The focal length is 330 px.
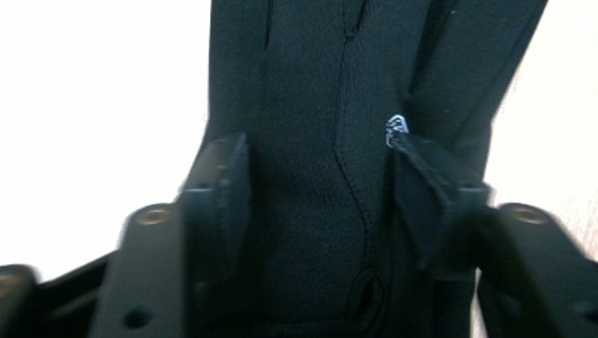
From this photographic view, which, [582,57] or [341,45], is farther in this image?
[582,57]

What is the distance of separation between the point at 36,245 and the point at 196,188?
0.075m

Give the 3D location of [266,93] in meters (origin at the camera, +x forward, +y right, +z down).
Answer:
(0.098, -0.010, -0.023)

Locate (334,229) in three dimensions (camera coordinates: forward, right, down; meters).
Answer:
(0.095, 0.010, 0.017)

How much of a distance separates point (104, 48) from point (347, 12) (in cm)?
8.9

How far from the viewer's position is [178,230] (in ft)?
0.216

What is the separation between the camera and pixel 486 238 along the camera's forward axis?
0.224 ft

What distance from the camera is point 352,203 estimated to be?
3.80 inches

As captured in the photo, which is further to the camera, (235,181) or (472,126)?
(472,126)

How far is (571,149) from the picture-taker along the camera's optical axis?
0.118m

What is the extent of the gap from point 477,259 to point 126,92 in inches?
4.74

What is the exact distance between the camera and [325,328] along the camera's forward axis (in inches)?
3.68

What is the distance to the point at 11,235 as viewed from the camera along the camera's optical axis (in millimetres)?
107

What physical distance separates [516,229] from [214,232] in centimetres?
6.4

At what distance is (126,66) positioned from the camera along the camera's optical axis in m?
0.118

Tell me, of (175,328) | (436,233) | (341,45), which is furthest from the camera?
(341,45)

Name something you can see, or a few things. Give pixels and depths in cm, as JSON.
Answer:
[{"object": "glove", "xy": [313, 99], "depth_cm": 9.6}]

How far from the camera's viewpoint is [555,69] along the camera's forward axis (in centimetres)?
12.2
